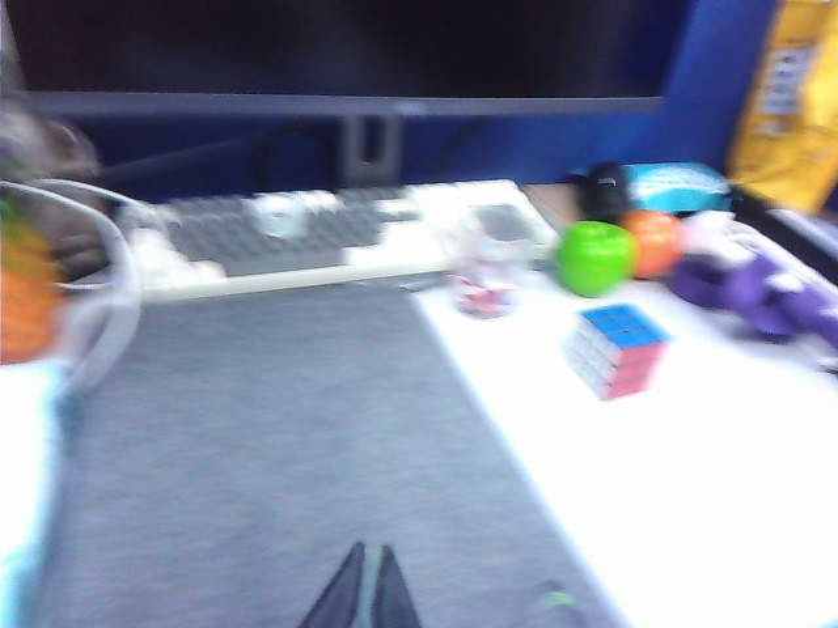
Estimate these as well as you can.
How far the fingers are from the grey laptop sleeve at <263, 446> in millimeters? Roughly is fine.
317 millimetres
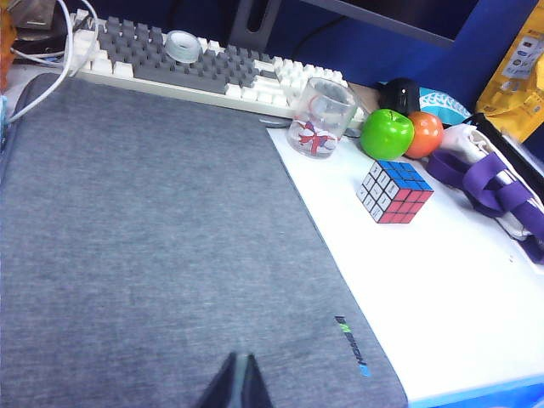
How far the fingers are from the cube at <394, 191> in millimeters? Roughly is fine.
392 millimetres
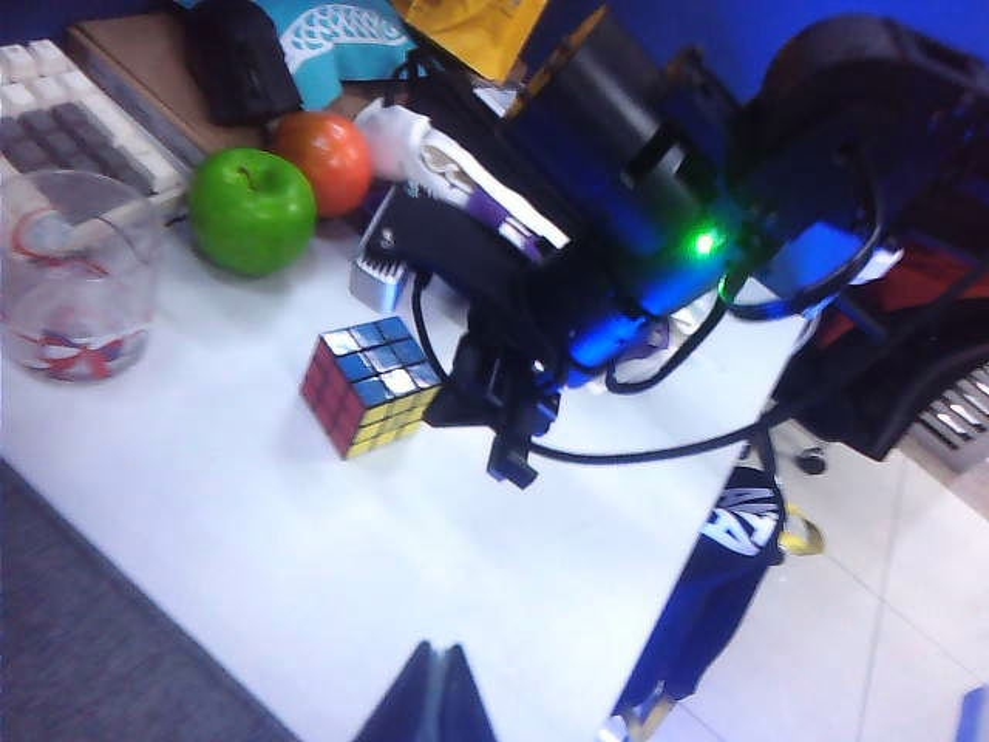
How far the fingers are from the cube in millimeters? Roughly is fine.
314 millimetres
